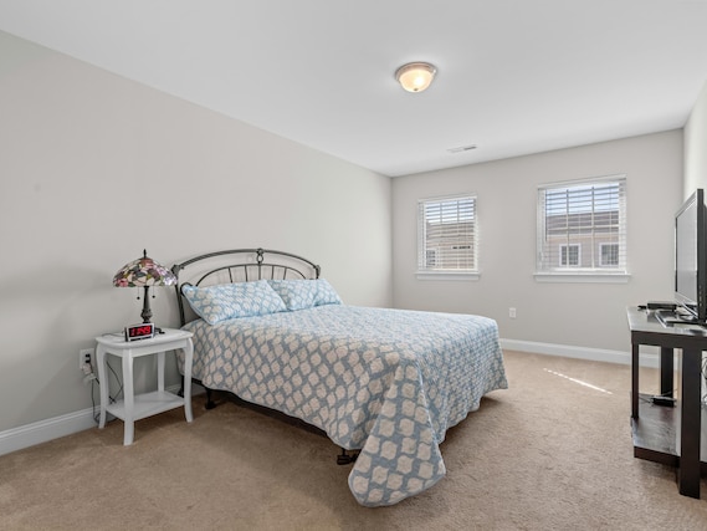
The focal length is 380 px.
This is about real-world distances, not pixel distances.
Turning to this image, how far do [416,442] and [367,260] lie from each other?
351cm

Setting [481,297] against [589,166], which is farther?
[481,297]

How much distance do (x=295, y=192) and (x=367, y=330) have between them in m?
2.16

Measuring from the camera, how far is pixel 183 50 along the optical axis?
7.86 ft

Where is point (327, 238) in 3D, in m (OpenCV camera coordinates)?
(-0.30, -0.32, 4.51)

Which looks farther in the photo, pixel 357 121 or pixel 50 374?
pixel 357 121

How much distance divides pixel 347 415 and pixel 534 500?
95 centimetres

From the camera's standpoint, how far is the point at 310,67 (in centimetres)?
255

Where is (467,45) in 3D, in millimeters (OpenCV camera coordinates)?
(693, -1329, 2262)

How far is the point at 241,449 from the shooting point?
2284mm

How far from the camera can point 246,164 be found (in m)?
3.63

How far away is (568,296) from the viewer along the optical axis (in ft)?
13.6

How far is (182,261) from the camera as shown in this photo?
10.3ft

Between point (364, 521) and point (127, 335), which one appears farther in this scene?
point (127, 335)

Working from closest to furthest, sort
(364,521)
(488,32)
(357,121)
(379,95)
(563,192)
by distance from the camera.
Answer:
(364,521) → (488,32) → (379,95) → (357,121) → (563,192)

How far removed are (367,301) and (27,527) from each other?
3844 mm

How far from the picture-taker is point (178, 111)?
3107mm

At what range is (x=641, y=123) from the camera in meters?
3.43

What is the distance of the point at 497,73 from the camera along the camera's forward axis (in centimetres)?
258

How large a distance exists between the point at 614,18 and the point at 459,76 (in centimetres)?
92

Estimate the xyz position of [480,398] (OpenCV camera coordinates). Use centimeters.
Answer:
(92, 96, 270)

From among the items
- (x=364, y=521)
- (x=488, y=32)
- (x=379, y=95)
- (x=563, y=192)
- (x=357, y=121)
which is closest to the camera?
(x=364, y=521)

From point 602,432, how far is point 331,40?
2.96 m
